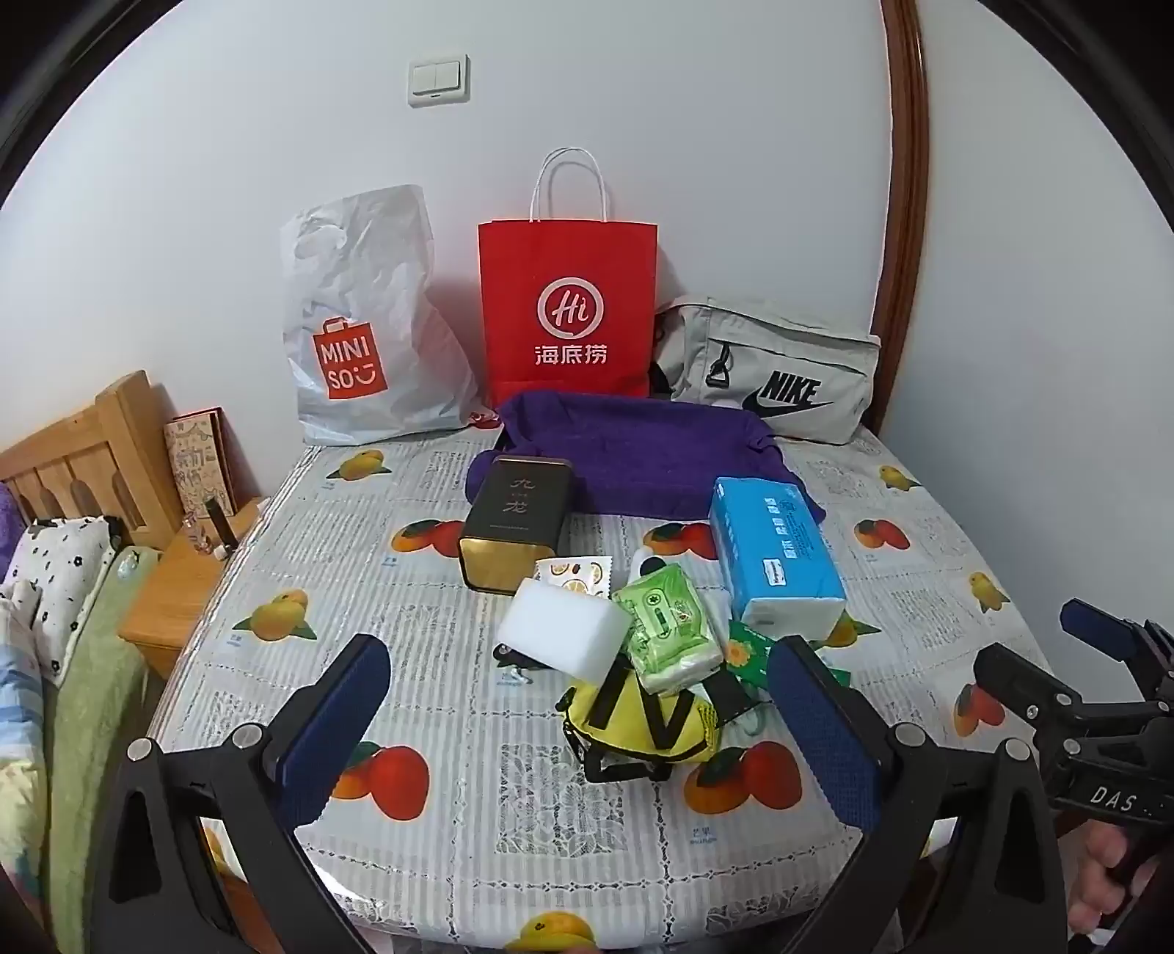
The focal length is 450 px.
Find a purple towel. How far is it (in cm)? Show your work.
Location: (642, 455)
Opposite edges: (497, 445), (787, 469)
Size in the image = √((787 − 497)² + (469 − 445)²) = 291 px
Physical size ≈ 34.9 cm
Depth = focal length × physical size ÷ size in the image = 450 × 34.9 ÷ 291 = 54.0 cm
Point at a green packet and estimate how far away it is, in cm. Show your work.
Location: (670, 643)
Opposite edges: (623, 650), (705, 612)
Size in the image = √((705 − 623)² + (650 − 612)²) = 90 px
Physical size ≈ 5.8 cm
Depth = focal length × physical size ÷ size in the image = 450 × 5.8 ÷ 90 = 29.0 cm
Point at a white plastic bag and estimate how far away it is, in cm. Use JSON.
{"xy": [376, 362], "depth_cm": 47.3}
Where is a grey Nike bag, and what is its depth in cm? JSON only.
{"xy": [805, 379], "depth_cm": 56.7}
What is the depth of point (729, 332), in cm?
56.0
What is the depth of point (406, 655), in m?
0.317
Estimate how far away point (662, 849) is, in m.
0.210
